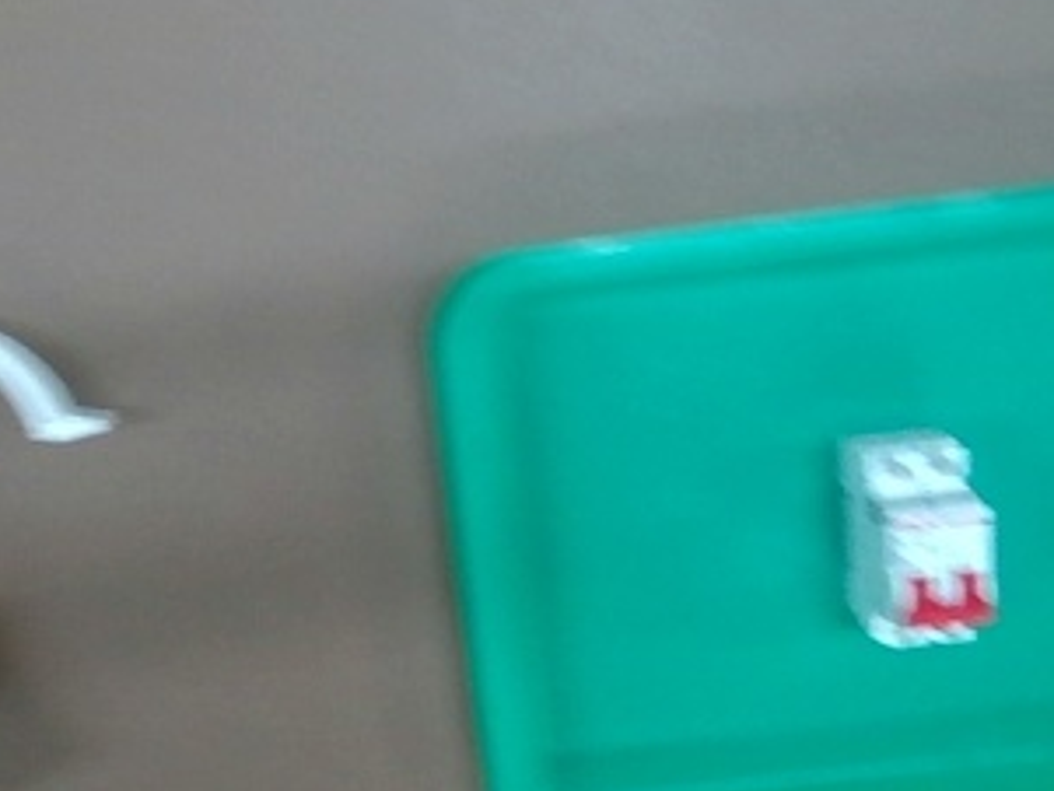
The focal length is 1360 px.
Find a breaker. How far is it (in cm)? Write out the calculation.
Position in the image: (922, 540)
Endpoints: (914, 431), (927, 644)
Span in pixels = √((927 − 914)² + (644 − 431)²) = 213 px
Actual span ≈ 8.0 cm
Depth = focal length × actual span / span in pixels = 1360 × 8.0 / 213 = 51.1 cm
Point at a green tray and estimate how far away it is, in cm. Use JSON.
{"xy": [519, 607], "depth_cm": 54.5}
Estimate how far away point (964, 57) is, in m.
0.506
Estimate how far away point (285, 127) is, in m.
0.515
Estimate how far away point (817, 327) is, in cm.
53.0
